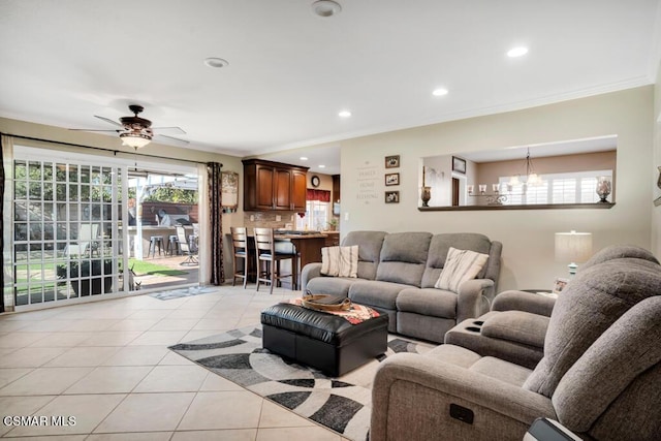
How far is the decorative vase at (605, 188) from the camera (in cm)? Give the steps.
Endpoints: (605, 177), (602, 203)
True span ≈ 25.2 cm
Apparent span = √((605 - 602)² + (203 - 177)²) = 26 px
Focal length ≈ 350 px
Depth = focal length · true span / apparent span = 350 · 25.2 / 26 = 339.2 cm
